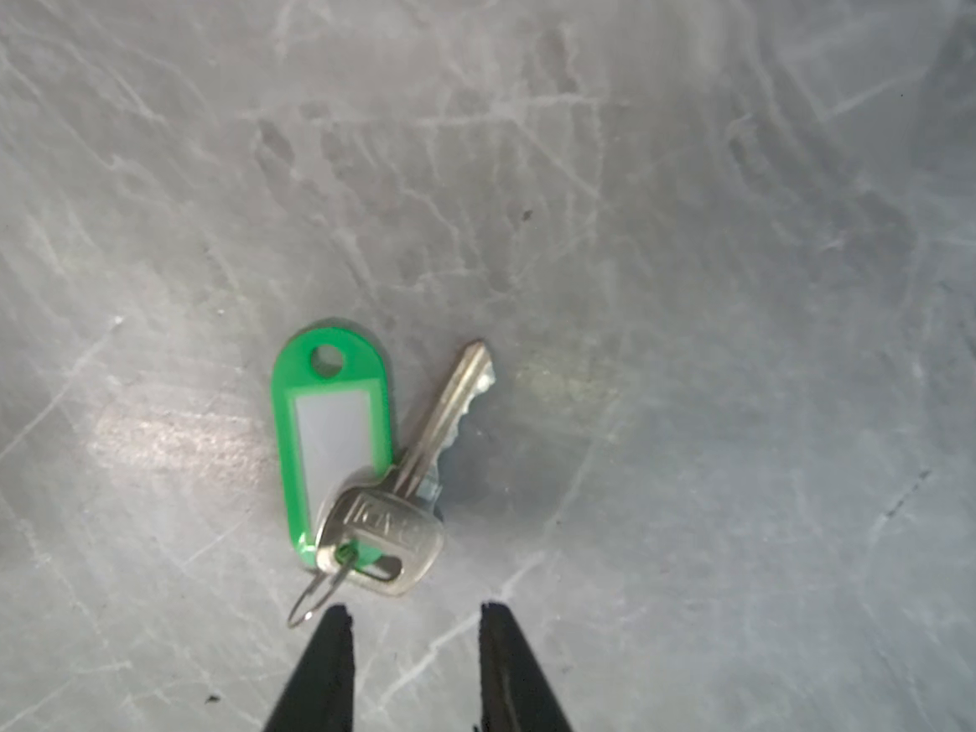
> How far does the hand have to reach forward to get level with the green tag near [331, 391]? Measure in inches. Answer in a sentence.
The green tag near [331, 391] is 1.2 inches ahead.
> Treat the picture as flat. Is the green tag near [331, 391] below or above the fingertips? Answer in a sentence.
The green tag near [331, 391] appears above the fingertips in the picture.
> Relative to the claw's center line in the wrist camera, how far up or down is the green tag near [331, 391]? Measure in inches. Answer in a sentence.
Go 1.0 inches up.
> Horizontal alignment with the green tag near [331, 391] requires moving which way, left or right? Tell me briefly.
Left, no doubt.
